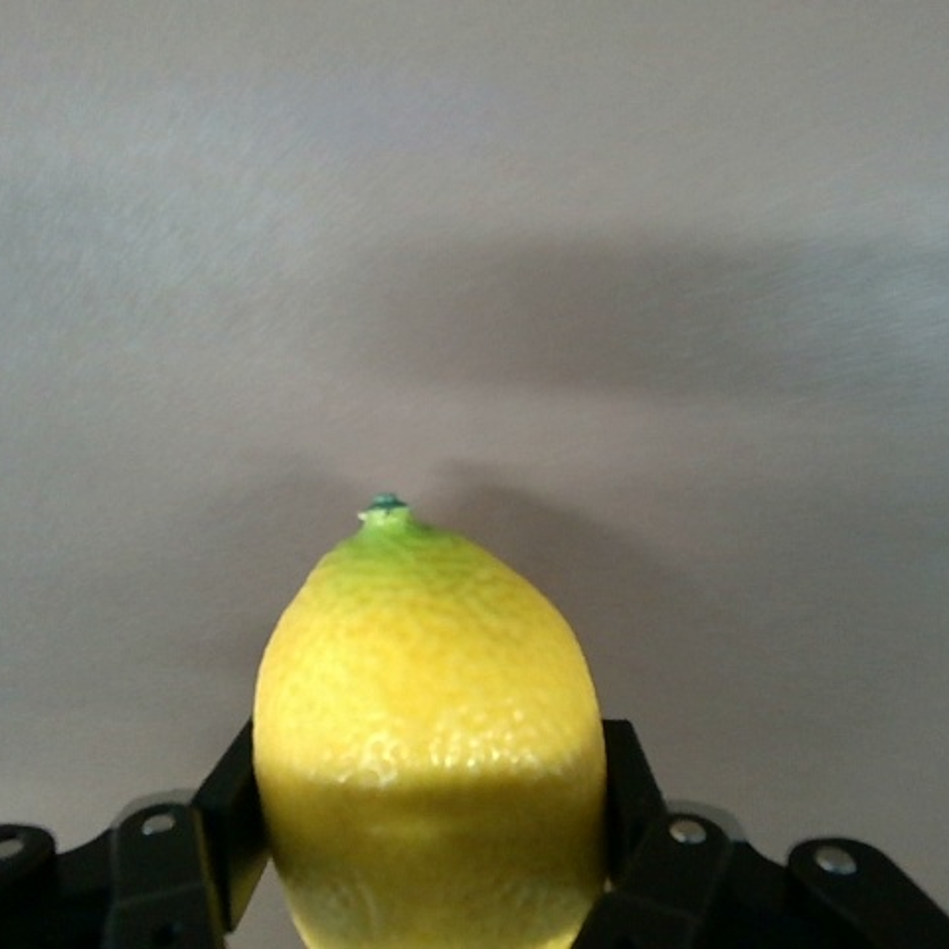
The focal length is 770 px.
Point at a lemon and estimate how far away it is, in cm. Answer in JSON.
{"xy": [430, 732], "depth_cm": 11.0}
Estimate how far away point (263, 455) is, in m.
0.17
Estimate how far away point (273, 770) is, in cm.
11.9
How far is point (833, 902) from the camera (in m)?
0.10
